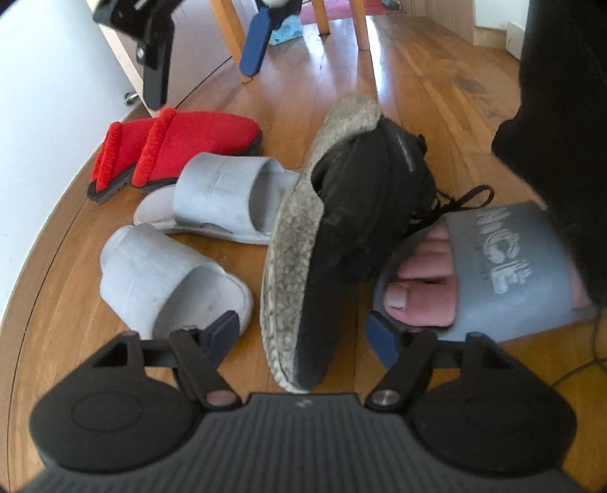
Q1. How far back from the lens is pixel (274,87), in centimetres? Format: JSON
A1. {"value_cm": 52}

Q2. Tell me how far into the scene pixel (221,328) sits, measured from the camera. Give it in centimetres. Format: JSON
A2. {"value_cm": 12}

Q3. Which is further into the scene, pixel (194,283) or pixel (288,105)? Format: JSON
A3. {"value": "pixel (288,105)"}

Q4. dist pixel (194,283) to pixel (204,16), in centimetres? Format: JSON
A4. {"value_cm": 98}

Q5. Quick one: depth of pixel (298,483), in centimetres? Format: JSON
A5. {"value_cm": 4}

